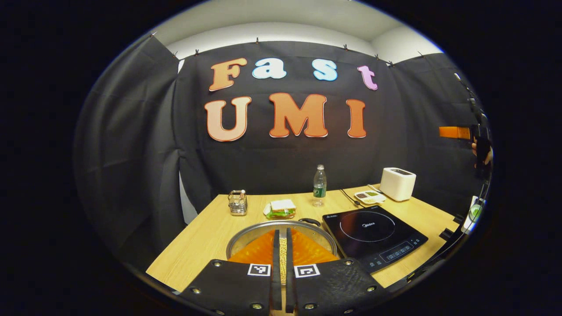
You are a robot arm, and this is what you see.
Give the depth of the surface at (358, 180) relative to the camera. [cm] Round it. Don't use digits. Eighty-one centimetres.
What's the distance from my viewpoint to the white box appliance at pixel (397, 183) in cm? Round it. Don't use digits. Fifty centimetres.
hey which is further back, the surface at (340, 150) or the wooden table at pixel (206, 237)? The surface at (340, 150).
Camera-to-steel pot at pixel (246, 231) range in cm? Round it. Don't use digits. Thirty-four centimetres.
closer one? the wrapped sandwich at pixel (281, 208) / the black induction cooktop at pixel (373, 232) The black induction cooktop.
